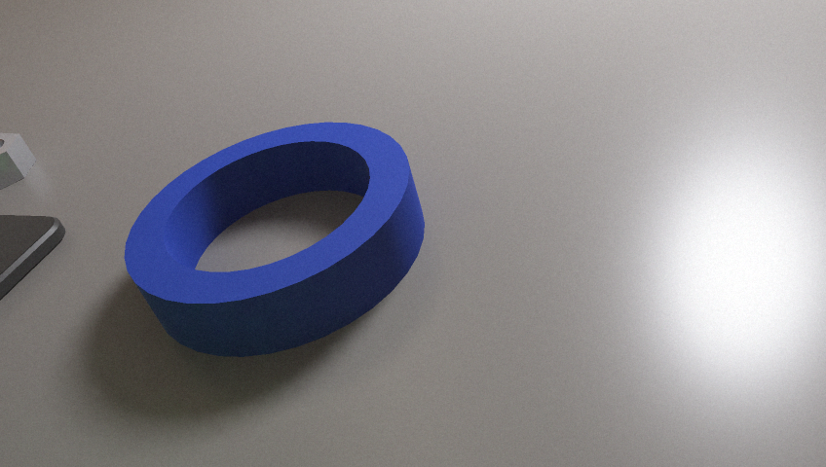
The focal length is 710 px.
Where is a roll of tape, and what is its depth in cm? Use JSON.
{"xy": [294, 283], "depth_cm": 21.0}
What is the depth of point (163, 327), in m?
0.247
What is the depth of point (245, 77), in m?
0.410
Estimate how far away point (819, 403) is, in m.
0.167
